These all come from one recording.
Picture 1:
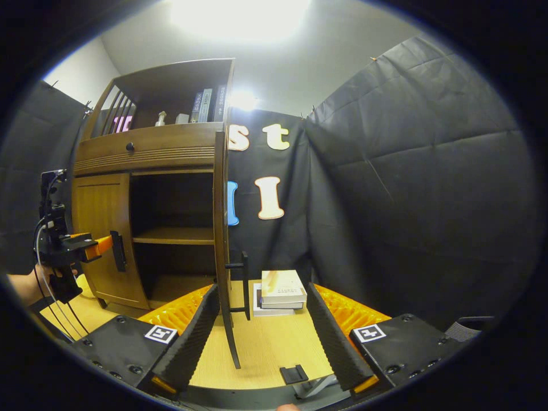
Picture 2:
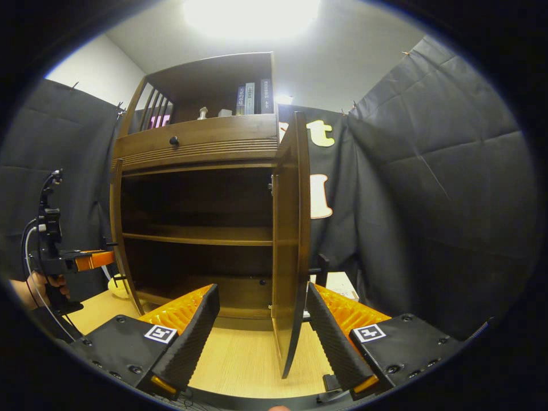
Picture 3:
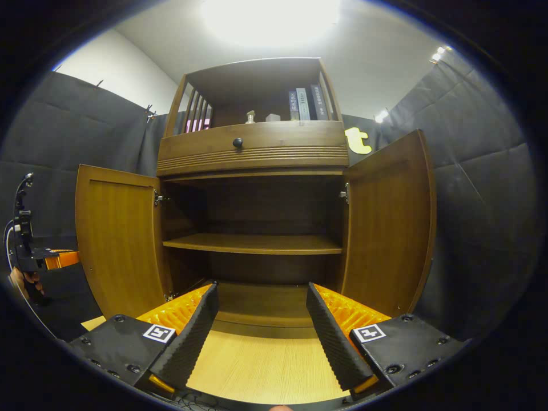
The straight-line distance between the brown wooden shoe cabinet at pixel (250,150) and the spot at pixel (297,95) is 408 millimeters.
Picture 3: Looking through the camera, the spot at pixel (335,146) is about 435 millimeters away.
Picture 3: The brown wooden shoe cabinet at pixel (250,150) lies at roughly 455 millimeters from the camera.
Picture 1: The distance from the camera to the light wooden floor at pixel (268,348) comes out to 411 millimeters.
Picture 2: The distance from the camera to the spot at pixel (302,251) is 164 millimeters.
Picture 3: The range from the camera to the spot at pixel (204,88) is 679 millimeters.
